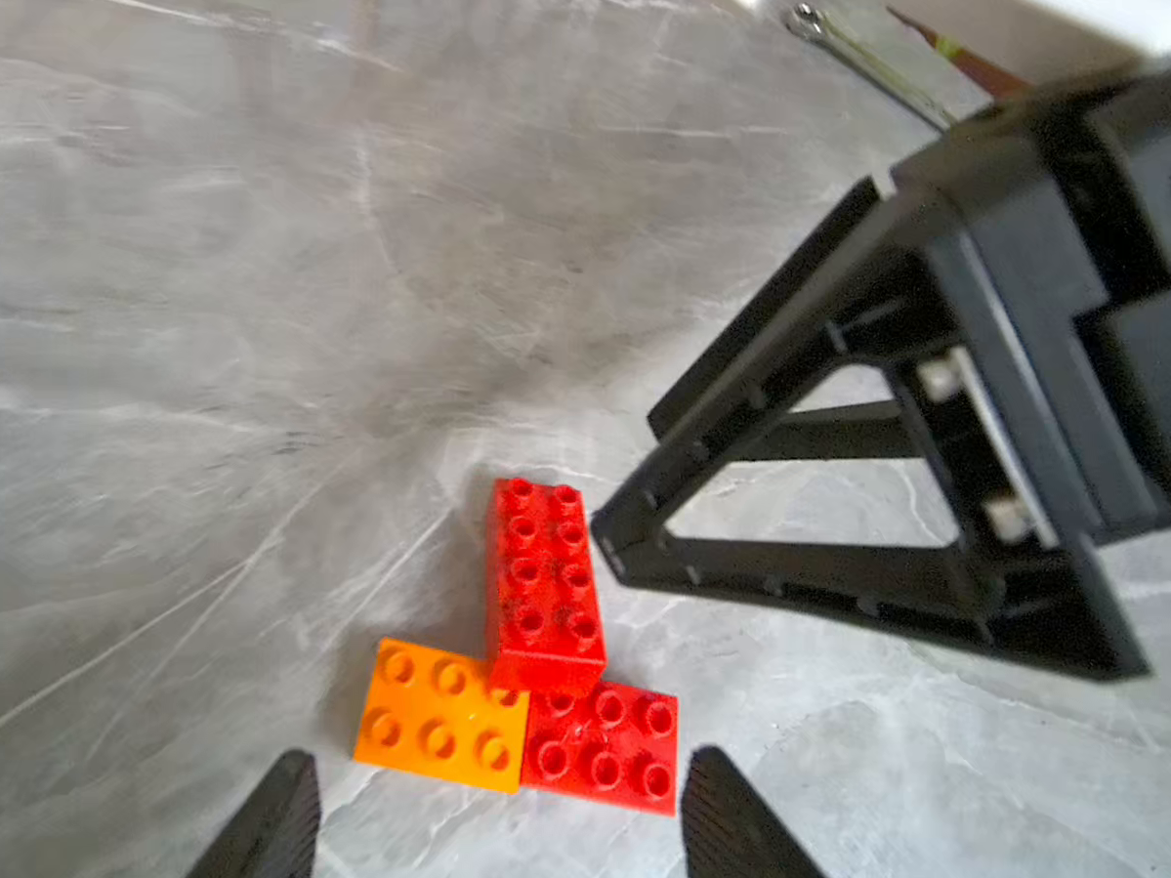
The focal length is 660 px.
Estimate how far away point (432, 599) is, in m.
0.226
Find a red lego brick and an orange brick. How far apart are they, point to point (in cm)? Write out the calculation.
Red lego brick: at (547, 653), depth ≈ 18.7 cm
Orange brick: at (442, 727), depth ≈ 18.9 cm
Difference in the image plane ≈ 3.6 cm
Depth difference = 18.9 - 18.7 = 0.2 cm
Total distance = sqrt(difference in the image plane^2 + depth difference^2) = sqrt(3.6^2 + 0.2^2) = 3.6 cm
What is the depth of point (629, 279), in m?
0.307
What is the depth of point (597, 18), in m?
0.389
